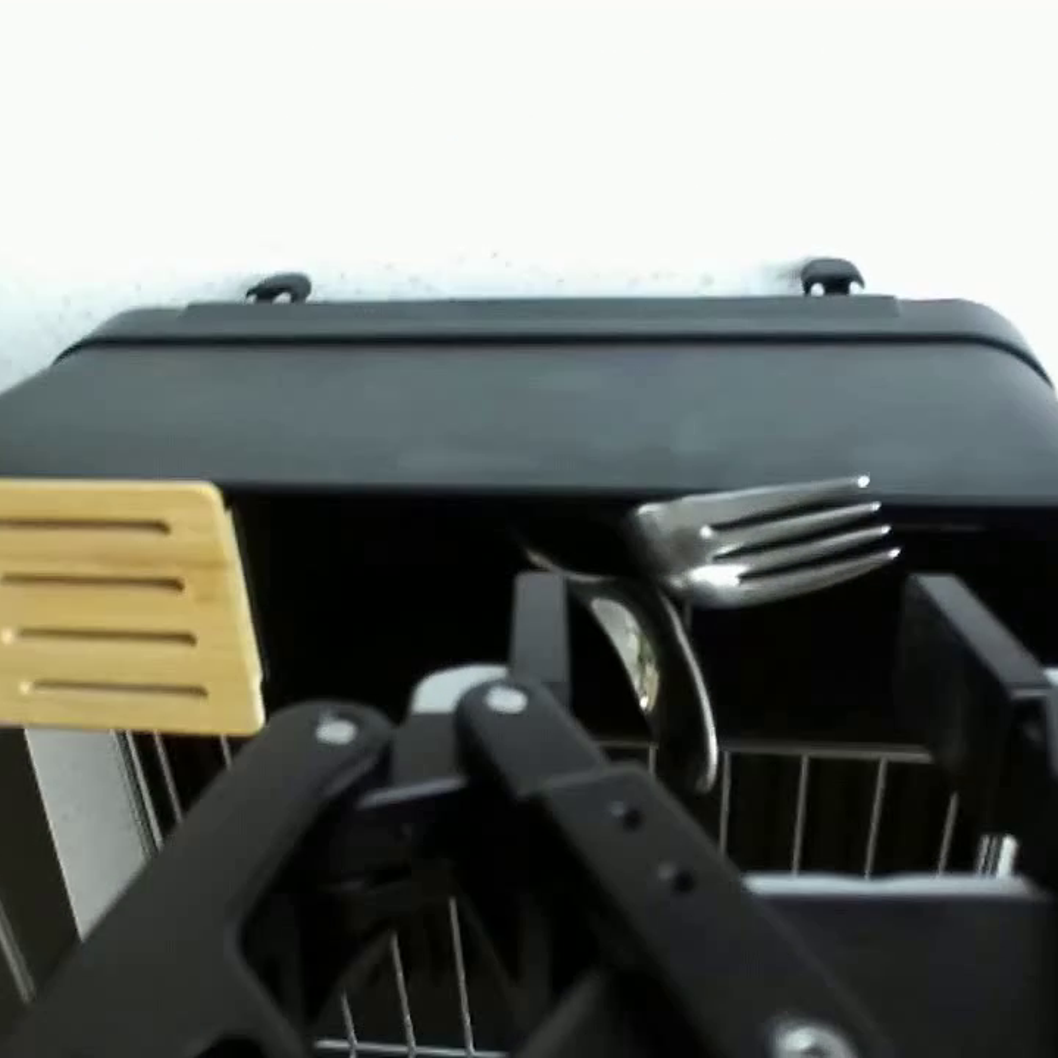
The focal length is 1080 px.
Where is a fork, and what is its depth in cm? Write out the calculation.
Pixel: (764, 544)
Endpoints: (643, 561), (889, 529)
Size in pixels = sqrt((889 - 643)^2 + (561 - 529)^2) = 248 px
True size: about 4.7 cm
Depth = focal length * true size / size in pixels = 1080 * 4.7 / 248 = 20.5 cm
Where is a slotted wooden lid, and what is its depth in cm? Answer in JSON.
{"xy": [30, 600], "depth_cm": 24.0}
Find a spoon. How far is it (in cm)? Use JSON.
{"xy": [672, 682], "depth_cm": 23.0}
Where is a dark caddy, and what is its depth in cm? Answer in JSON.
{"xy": [531, 413], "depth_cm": 25.3}
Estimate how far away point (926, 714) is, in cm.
16.4
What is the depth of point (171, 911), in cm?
9.0
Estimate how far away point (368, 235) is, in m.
0.39
